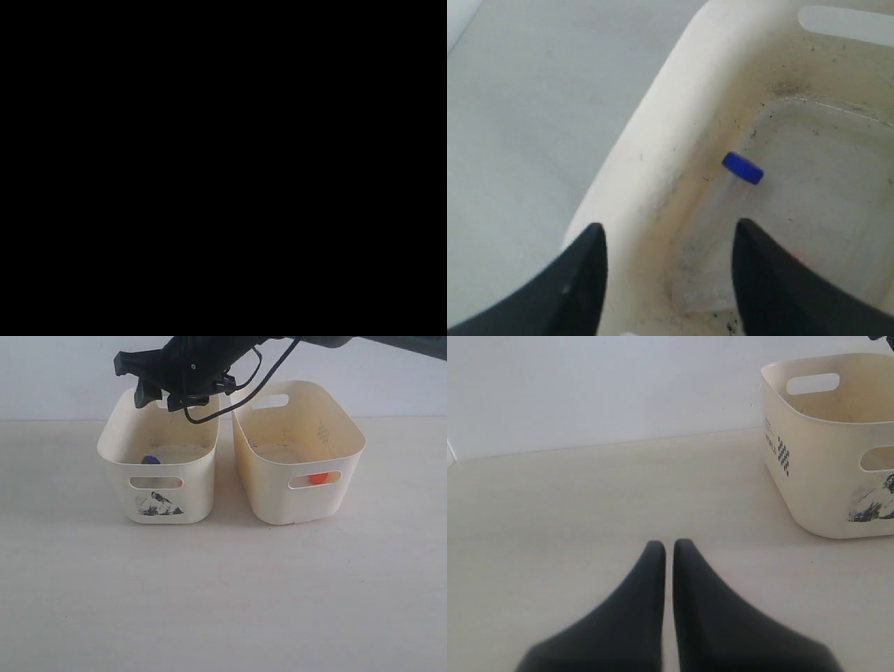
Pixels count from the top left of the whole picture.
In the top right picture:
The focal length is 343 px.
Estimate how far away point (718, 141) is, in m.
0.302
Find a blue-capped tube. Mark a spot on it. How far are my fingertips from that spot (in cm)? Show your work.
Where the fingertips would meet: at (668, 244), depth ≈ 12.0 cm
Blue-capped tube: at (742, 168), depth ≈ 29.2 cm
Forward = object depth - fingertip depth = 29.2 - 12.0 = 17.2 cm
Right of the fingertips ≈ 6.3 cm
Down from the fingertips ≈ -1.9 cm
Total distance = sqrt(forward^2 + right^2 + down^2) = sqrt(17.2^2 + 6.3^2 + (-1.9)^2) = 18.4 cm
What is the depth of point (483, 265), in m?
0.399
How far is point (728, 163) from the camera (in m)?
0.296
